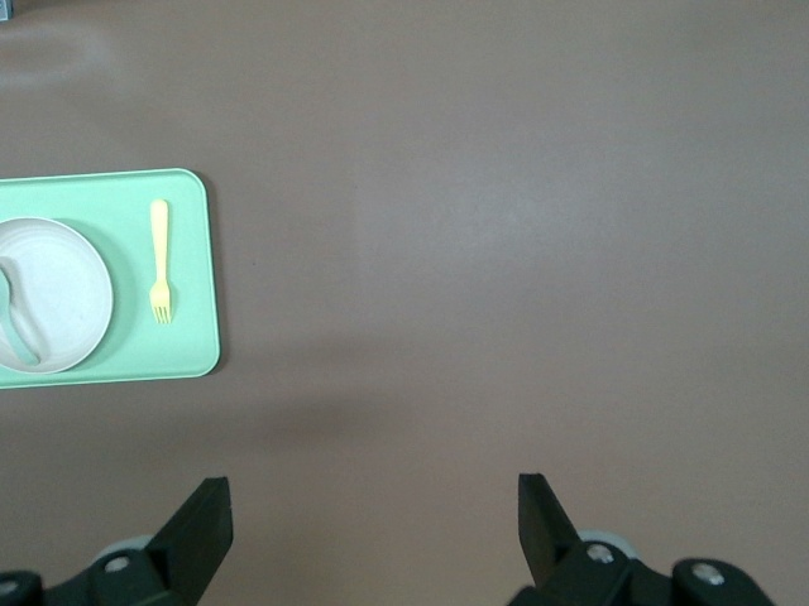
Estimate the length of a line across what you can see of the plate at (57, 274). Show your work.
Actual size ≈ 19.1 cm
Edges: (56, 221), (56, 371)
Size in the image = 371 - 221 = 150 px
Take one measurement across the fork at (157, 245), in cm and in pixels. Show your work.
Actual size ≈ 15.6 cm
Edges: (156, 200), (161, 322)
Size in the image = √((161 - 156)² + (322 - 200)²) = 122 px
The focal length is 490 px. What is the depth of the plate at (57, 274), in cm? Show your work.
Depth = focal length × actual size / size in the image = 490 × 19.1 / 150 = 62.4 cm
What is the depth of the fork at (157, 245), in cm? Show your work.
Depth = focal length × actual size / size in the image = 490 × 15.6 / 122 = 62.7 cm
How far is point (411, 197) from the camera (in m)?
0.618
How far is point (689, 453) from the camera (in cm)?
63.8
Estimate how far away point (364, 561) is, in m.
0.650
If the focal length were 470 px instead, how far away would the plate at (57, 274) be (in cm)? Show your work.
Depth = focal length × actual size / size in the image = 470 × 19.1 / 150 = 59.8 cm
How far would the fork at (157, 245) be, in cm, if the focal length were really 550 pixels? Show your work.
Depth = focal length × actual size / size in the image = 550 × 15.6 / 122 = 70.3 cm
